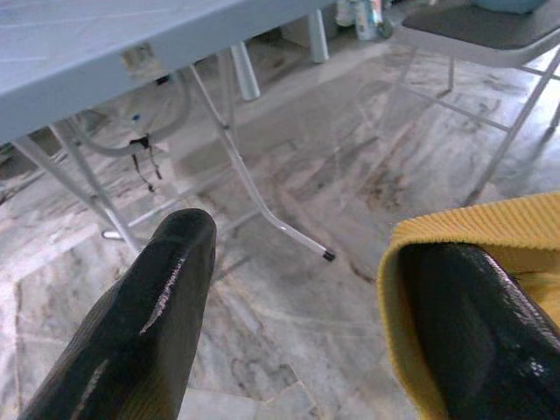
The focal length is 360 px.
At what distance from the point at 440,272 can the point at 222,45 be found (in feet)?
1.247

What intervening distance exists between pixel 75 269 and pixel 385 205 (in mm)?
996

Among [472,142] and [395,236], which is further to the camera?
[472,142]

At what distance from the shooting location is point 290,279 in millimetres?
969

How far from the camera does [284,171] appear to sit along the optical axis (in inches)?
49.59

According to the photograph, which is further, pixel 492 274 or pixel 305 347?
pixel 305 347

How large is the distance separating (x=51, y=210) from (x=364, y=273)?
119.6 cm

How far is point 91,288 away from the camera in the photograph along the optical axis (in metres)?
1.074

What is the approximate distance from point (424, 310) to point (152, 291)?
0.059 meters

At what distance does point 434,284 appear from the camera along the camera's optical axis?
0.078 metres

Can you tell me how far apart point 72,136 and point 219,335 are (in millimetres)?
579

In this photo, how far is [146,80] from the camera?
363mm

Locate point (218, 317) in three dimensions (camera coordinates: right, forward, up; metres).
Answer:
(-0.175, 0.938, -0.284)

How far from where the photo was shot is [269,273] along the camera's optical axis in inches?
39.13

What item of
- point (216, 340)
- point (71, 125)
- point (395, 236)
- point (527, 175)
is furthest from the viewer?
point (527, 175)

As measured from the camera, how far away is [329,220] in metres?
1.077

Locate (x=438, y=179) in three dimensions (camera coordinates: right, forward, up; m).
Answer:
(0.477, 1.107, 0.091)

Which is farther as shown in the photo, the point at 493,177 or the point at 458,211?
the point at 493,177

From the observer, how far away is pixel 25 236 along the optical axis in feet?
4.215

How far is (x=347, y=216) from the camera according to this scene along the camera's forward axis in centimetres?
107.4

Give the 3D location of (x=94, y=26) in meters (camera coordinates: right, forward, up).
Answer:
(-0.219, 0.408, 0.210)

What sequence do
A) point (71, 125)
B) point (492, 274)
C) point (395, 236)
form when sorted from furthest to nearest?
1. point (71, 125)
2. point (395, 236)
3. point (492, 274)

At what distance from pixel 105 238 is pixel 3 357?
0.418 meters
